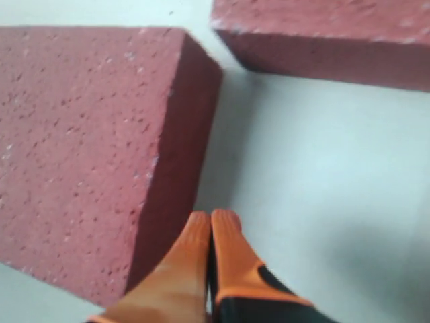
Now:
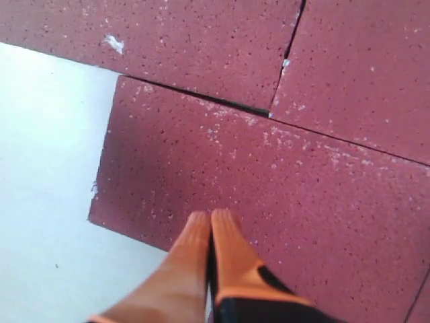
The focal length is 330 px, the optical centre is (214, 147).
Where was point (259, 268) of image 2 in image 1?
on the gripper
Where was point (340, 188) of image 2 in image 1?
out of view
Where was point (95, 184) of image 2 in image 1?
out of view
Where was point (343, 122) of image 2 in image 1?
out of view
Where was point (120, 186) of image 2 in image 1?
out of view
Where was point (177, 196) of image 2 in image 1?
out of view
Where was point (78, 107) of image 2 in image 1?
out of view
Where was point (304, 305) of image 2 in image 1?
on the gripper
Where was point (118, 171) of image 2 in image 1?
out of view
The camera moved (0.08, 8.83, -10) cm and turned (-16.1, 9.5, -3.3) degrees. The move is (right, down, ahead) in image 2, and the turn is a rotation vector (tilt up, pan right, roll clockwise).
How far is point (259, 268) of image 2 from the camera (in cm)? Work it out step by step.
Match in image 1: it moves with the camera, so can't triangulate
Depth by eye ≈ 8.0 cm
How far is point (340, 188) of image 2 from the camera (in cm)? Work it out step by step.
Match in image 1: out of view, so can't triangulate
Depth by eye ≈ 21.8 cm
